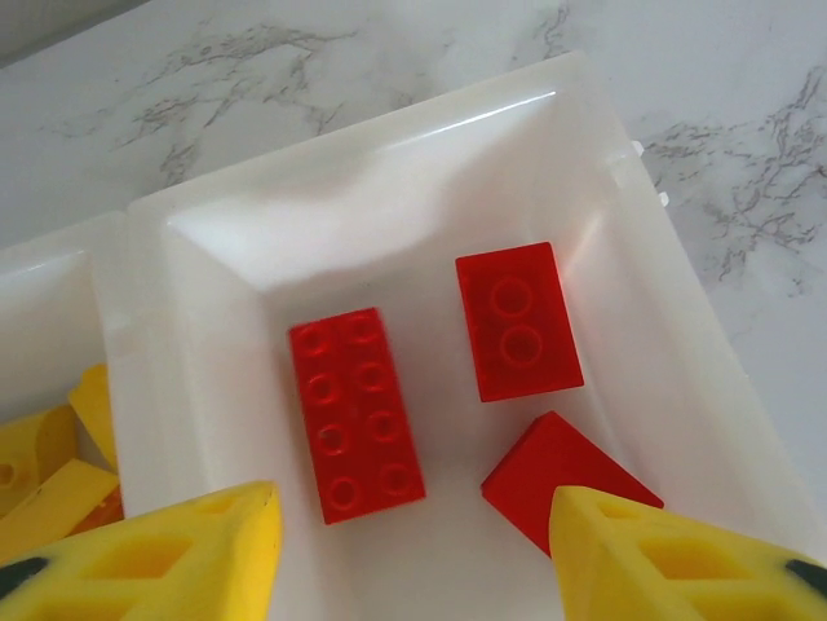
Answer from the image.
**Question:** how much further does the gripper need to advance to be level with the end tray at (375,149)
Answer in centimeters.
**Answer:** About 5.7 cm.

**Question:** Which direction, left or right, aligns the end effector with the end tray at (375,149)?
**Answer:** Left.

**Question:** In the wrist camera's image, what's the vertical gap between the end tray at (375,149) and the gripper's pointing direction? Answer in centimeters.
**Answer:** Up by 5.7 cm.

